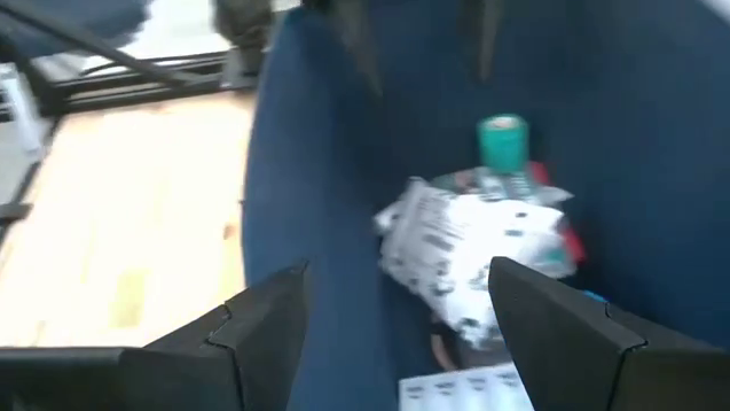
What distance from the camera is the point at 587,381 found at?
2.62 inches

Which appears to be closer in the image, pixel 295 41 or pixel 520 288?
pixel 520 288

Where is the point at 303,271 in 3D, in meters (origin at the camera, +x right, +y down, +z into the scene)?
(-0.016, 0.017, 0.097)

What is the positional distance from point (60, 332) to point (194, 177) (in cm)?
25.2

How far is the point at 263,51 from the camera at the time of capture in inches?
24.61

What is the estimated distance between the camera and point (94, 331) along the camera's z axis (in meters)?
0.441

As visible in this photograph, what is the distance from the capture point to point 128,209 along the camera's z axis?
53.7cm

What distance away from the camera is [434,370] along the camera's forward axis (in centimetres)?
36.2

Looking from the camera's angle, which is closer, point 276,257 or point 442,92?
point 276,257

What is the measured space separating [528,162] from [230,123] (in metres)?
0.459

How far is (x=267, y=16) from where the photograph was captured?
0.583 metres

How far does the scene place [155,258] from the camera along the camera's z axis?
0.488 meters

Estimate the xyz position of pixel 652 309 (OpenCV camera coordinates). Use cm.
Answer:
(22.5, 8.1, 28.7)

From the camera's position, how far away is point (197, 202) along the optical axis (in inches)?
21.00

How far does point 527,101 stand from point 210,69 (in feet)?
1.816

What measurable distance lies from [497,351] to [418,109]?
249mm

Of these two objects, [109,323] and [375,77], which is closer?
[375,77]
